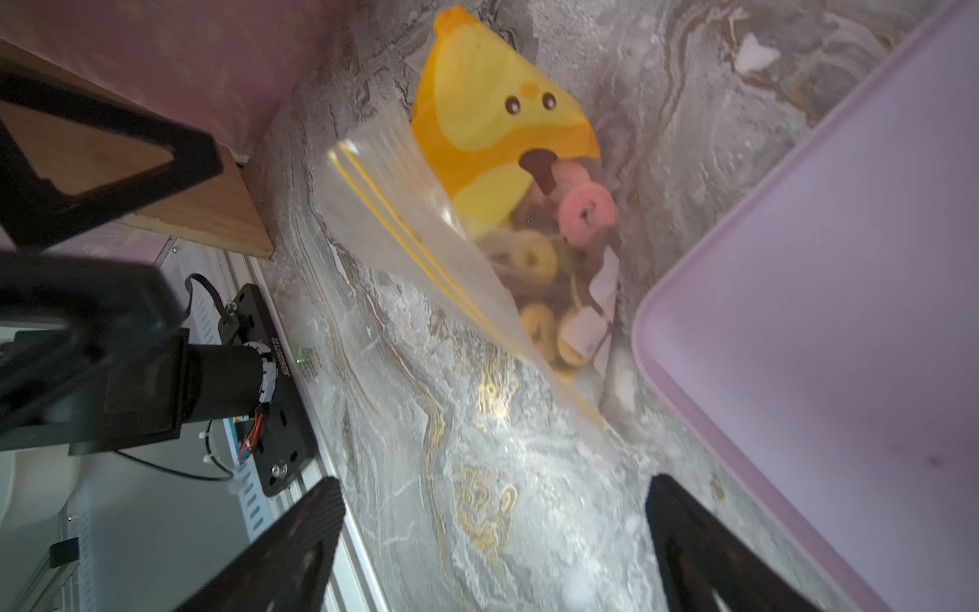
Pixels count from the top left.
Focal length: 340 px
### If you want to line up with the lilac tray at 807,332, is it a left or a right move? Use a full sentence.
To center on the lilac tray at 807,332, the arm must translate right.

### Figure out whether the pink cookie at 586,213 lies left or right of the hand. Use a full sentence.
In this image, the pink cookie at 586,213 sits on the gripper's right.

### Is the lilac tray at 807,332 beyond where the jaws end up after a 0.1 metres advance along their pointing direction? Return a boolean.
False

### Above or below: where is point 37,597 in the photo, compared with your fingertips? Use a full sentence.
Point 37,597 appears below the fingertips in the photo.

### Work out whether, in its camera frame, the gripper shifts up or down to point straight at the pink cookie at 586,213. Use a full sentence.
In the wrist camera image, pointing straight at the pink cookie at 586,213 requires the gripper to move up.

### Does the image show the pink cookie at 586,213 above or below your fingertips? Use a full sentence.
The pink cookie at 586,213 appears above the fingertips in the image.

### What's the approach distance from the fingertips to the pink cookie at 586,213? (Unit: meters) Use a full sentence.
The approach-axis offset between the TCP and the pink cookie at 586,213 is 0.108 metres.

